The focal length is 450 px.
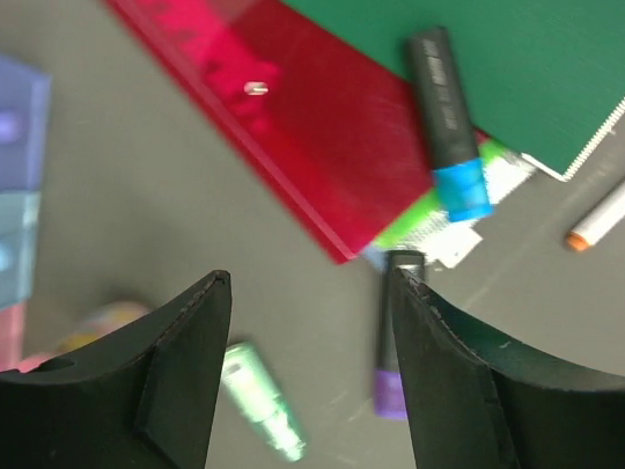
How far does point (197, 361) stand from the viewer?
0.110 meters

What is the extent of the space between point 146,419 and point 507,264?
24.9 cm

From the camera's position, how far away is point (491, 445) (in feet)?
0.220

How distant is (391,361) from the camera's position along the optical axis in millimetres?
272

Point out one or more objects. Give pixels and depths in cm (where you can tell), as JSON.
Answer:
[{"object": "table", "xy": [308, 281], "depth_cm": 28.6}, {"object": "purple-black highlighter", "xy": [391, 337]}, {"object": "red folder", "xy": [277, 95], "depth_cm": 25.8}, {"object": "dark marker", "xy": [445, 118], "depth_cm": 24.0}, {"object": "pale green marker", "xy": [264, 402], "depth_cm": 28.4}]

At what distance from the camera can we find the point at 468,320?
0.101m

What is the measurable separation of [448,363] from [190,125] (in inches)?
9.17

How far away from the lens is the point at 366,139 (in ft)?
0.851

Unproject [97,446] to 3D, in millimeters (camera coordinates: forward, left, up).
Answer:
(61, 29, -29)

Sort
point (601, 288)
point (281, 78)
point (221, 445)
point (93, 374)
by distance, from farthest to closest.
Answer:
point (221, 445) > point (601, 288) > point (281, 78) > point (93, 374)

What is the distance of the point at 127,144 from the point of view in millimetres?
280

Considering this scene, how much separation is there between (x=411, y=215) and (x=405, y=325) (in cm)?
15.2

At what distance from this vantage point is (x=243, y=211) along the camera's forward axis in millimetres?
281

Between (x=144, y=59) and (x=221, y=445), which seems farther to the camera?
(x=221, y=445)

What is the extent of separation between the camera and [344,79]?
0.838 ft

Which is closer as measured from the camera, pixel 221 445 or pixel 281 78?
pixel 281 78

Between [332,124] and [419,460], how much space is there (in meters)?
0.189

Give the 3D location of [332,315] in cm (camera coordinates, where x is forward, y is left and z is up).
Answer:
(28.8, -1.3, -5.1)
